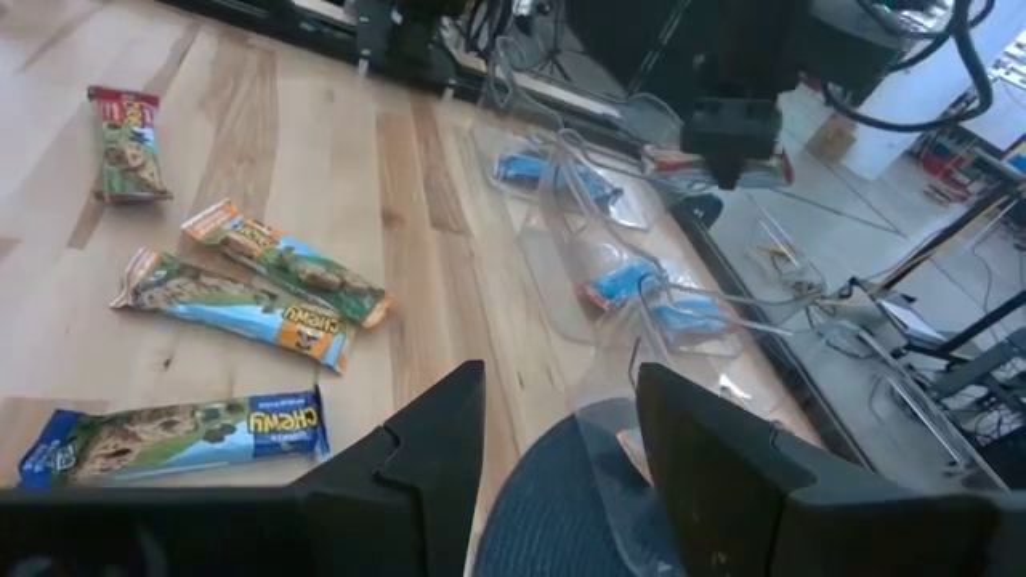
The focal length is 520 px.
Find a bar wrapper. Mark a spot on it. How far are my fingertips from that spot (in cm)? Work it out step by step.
Where the fingertips would meet: pixel (564, 382), depth ≈ 10.9 cm
Bar wrapper: pixel (273, 254), depth ≈ 34.0 cm
Forward = object depth − fingertip depth = 34.0 − 10.9 = 23.1 cm
Right of the fingertips ≈ -16.9 cm
Down from the fingertips ≈ -4.4 cm
Straight-line distance = √(forward² + right² + down²) = √(23.1² + (-16.9)² + (-4.4)²) = 29.0 cm
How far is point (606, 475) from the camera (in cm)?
33.8
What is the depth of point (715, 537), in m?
0.073
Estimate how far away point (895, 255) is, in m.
3.646
